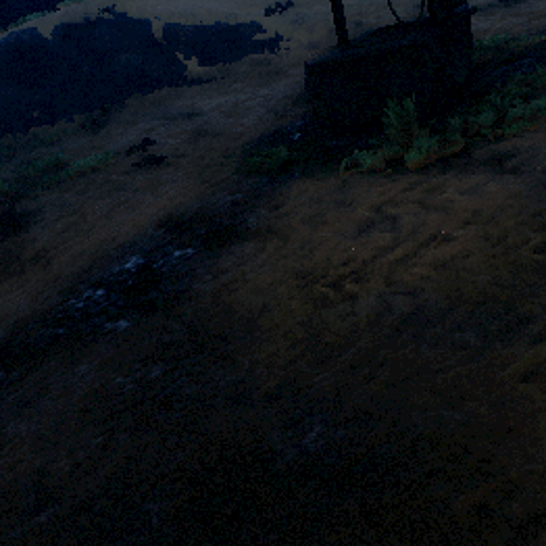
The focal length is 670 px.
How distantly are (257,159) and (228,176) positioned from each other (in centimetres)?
43

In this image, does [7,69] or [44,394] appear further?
[7,69]

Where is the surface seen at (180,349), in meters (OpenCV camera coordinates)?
(-0.69, 0.58, 4.85)

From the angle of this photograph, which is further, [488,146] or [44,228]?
[44,228]

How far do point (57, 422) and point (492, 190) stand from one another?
3.87 m

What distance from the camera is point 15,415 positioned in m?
4.57

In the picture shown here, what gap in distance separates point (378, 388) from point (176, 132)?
9.57 m

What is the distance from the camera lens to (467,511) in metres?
2.62

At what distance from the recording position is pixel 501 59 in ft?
32.9

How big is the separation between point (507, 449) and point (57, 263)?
586 centimetres

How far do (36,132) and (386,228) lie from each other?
42.8 feet

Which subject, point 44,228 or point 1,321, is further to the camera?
point 44,228

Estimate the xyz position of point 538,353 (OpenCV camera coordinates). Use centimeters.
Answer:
(133, 44, 350)

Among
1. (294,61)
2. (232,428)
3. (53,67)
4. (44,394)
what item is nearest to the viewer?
(232,428)

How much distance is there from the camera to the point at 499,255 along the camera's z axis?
184 inches

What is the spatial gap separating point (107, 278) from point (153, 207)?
2.00 metres

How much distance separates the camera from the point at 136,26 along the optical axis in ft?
57.2

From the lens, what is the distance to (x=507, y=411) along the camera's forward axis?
317 centimetres

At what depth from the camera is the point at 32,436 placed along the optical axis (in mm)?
4236

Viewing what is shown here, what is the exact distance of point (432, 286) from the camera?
4.54 m

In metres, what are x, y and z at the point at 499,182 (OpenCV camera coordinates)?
(1.80, -0.65, 5.87)

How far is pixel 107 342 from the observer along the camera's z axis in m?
5.28

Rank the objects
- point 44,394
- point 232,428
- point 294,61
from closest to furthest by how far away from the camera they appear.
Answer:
point 232,428 → point 44,394 → point 294,61
